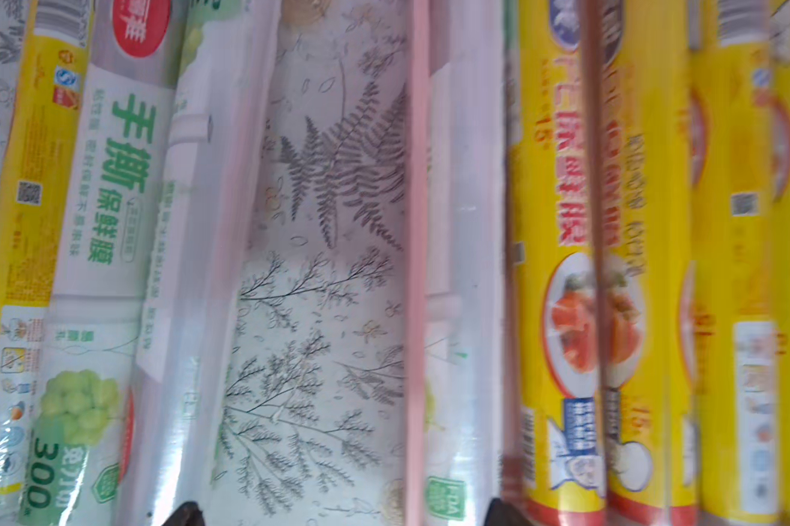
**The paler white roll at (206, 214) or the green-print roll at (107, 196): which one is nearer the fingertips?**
the paler white roll

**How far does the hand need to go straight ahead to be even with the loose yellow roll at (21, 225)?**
approx. 14.0 centimeters

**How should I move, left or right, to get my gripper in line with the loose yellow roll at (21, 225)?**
left

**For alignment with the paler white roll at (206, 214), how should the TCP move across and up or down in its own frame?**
7.6 centimeters left; 2.4 centimeters up

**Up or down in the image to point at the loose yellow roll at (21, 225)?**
up

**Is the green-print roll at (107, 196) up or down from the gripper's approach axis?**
up

